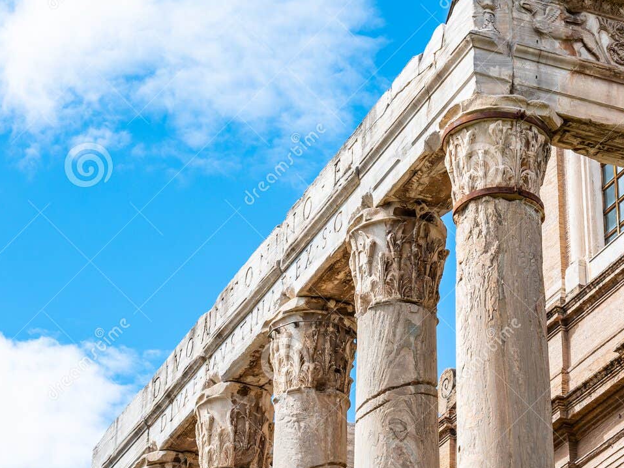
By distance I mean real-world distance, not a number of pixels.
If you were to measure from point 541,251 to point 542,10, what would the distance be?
2.77 m

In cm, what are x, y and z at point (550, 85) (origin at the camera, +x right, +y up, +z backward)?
(254, 158, -1691)

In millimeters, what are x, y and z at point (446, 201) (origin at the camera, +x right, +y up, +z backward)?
(1560, 376, -18498)

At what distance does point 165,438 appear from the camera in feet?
80.9

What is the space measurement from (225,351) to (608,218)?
7.79m

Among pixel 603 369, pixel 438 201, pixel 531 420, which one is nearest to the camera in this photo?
pixel 531 420

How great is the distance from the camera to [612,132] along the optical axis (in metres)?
17.1

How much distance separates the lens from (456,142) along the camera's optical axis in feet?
54.9

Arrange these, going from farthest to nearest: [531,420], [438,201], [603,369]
[603,369] → [438,201] → [531,420]

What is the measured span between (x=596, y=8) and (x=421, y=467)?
541 cm

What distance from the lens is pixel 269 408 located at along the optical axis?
2288 cm

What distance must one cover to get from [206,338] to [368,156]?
5667mm

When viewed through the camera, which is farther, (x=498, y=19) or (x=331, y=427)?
(x=331, y=427)

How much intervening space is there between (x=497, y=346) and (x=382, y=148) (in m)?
4.19

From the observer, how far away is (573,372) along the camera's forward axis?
26373mm

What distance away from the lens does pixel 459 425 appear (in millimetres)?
15608

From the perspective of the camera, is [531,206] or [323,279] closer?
[531,206]

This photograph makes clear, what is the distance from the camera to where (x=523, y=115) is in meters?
16.5

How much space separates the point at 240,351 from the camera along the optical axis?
22.5m

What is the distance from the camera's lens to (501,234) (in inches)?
627

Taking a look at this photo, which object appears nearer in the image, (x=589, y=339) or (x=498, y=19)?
(x=498, y=19)

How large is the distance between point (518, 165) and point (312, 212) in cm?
482

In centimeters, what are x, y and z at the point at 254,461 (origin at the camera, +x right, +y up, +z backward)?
(-81, -321, -2254)
